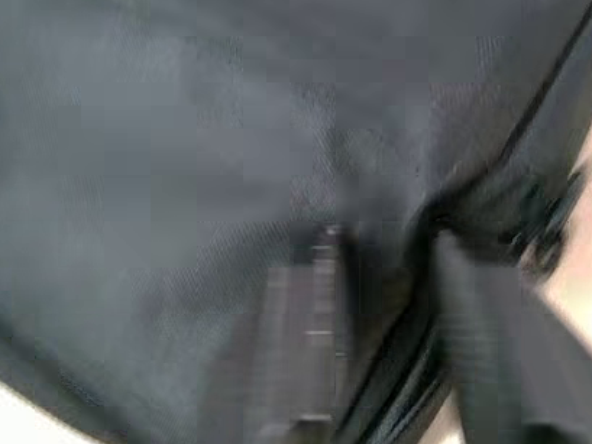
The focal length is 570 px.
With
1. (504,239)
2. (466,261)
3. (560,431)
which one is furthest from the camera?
(504,239)

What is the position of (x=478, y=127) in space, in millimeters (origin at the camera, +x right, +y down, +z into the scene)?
(34, -17, 102)

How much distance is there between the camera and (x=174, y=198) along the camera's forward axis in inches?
4.73

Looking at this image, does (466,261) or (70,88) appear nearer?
(466,261)

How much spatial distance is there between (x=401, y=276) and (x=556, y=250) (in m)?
0.042

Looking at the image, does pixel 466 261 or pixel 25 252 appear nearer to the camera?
pixel 466 261

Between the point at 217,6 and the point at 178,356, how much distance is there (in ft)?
0.256

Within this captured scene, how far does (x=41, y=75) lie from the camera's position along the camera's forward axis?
0.149 meters

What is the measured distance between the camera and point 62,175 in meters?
0.137

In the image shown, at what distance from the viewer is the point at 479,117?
0.103 meters

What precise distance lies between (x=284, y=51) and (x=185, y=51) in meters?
0.024

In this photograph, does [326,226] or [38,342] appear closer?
[326,226]

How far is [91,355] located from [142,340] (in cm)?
1.6

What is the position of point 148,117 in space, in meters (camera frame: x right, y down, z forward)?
(-0.033, -0.023, 0.128)

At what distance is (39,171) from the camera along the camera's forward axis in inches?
5.58

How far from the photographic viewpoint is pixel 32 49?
153 millimetres

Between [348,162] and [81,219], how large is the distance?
0.065 metres

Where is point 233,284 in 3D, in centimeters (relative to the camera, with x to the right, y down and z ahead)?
(-1.2, 1.2, 10.9)

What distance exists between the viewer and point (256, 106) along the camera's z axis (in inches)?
4.56

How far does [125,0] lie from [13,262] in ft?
0.228

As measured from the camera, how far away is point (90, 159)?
0.134 metres

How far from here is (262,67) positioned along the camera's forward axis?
0.118 meters

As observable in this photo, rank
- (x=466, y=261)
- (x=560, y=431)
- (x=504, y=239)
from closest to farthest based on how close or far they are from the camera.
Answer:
1. (x=560, y=431)
2. (x=466, y=261)
3. (x=504, y=239)
